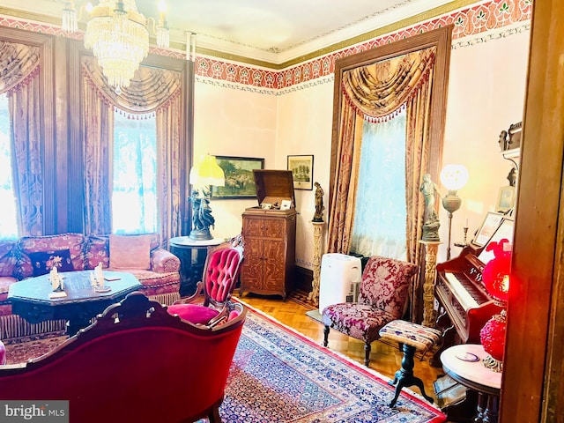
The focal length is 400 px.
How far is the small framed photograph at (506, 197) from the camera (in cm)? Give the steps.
Edges: (508, 185), (503, 212)
Physical size ≈ 22.7 cm
Size in pixels = √((508 − 503)² + (212 − 185)²) = 27 px
Distance = focal length × physical size / size in pixels = 400 × 22.7 / 27 = 336.3 cm
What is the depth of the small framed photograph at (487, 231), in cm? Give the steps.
Edges: (497, 212), (477, 246)
Physical size ≈ 33.6 cm
Size in pixels = √((497 − 477)² + (246 − 212)²) = 39 px
Distance = focal length × physical size / size in pixels = 400 × 33.6 / 39 = 344.6 cm
